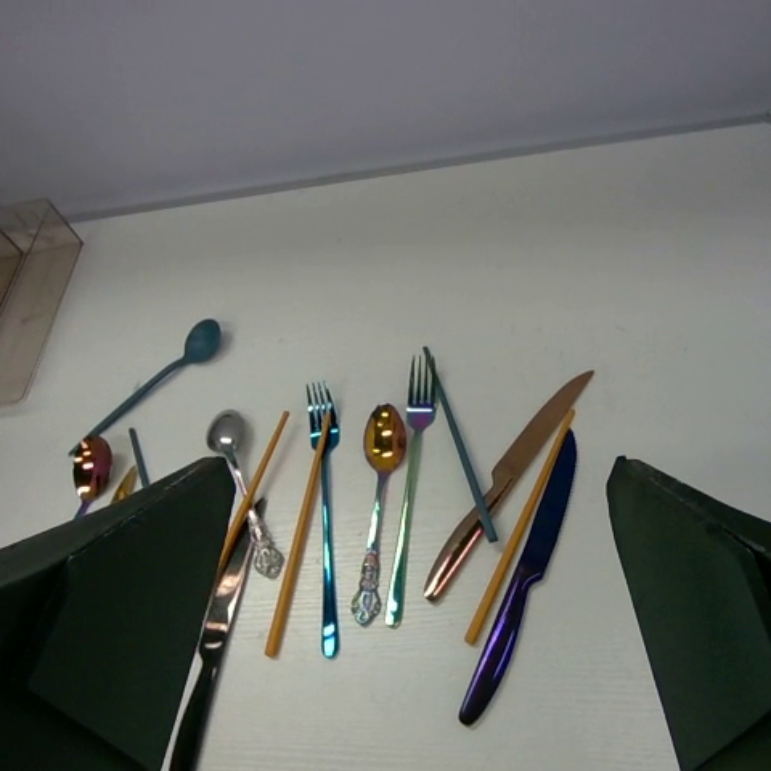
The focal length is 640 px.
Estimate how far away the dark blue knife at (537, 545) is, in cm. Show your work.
Actual size: about 20.0 cm
Edge pixels: (471, 723), (576, 443)
Apparent size = sqrt((576 - 471)^2 + (723 - 443)^2) = 299 px
Depth = focal length * actual size / apparent size = 640 * 20.0 / 299 = 42.8 cm
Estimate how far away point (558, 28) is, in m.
0.577
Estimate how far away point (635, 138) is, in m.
0.645
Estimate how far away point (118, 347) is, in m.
0.623
